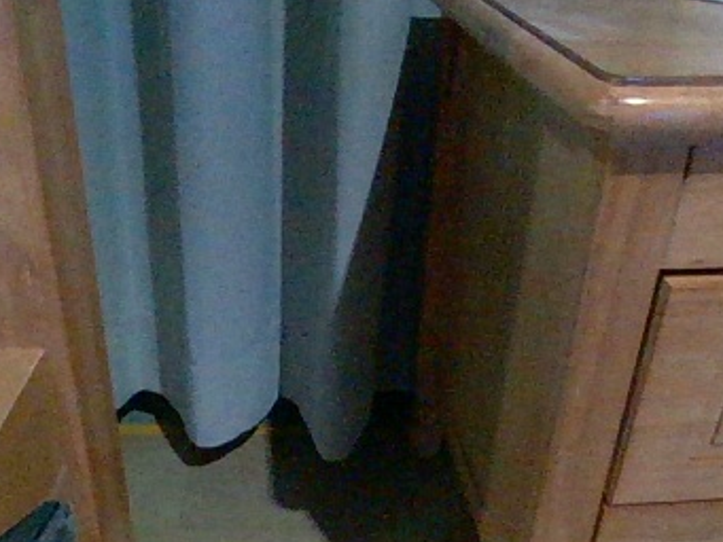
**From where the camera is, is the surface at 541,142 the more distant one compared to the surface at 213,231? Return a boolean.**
false

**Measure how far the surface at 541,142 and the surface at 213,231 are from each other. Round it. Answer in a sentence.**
From the surface at 541,142 to the surface at 213,231 it is 39 centimetres.

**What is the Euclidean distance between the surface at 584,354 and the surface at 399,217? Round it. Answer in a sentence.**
The surface at 399,217 lies at a distance from the surface at 584,354 of about 42 centimetres.

